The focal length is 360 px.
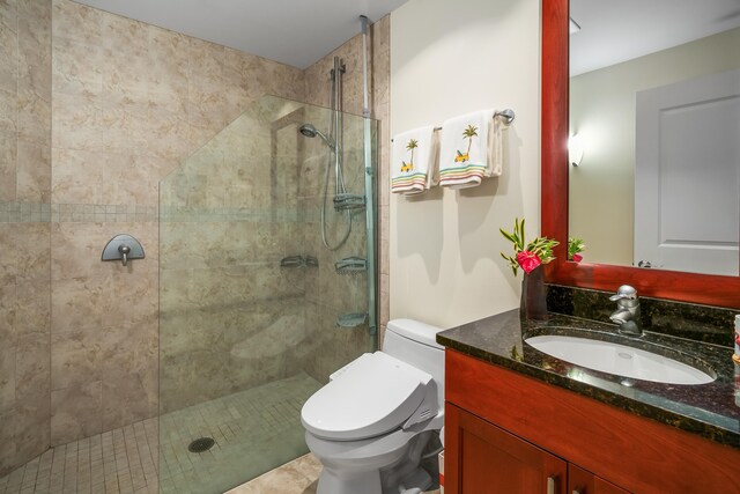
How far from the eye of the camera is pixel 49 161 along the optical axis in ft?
6.22

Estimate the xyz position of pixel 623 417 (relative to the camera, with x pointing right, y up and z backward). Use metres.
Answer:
(0.48, -0.32, -0.67)

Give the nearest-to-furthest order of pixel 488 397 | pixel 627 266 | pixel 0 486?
pixel 488 397 → pixel 627 266 → pixel 0 486

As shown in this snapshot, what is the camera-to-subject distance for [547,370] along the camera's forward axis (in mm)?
776

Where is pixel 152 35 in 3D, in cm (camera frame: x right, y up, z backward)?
(-131, 128, -215)

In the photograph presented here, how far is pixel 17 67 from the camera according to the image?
5.77 feet

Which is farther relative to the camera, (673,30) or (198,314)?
(198,314)

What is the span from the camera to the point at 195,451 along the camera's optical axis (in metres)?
1.65

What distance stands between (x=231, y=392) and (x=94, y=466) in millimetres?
842

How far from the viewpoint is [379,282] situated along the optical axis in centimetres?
211

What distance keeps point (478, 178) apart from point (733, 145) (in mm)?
710

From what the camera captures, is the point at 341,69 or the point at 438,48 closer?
the point at 438,48

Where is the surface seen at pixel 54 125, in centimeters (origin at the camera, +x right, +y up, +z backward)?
(-168, 65, -191)

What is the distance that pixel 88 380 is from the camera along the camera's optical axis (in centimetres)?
203

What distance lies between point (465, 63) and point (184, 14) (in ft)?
5.32

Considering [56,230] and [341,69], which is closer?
[56,230]

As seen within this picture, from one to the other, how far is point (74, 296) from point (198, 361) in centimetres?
90

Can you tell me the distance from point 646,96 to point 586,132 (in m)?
0.18

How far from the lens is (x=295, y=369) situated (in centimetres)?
184

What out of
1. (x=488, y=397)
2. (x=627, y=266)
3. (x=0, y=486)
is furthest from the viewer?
(x=0, y=486)

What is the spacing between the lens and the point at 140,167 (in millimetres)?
2145

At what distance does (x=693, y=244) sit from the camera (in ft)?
3.32

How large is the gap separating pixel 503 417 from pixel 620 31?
4.04ft
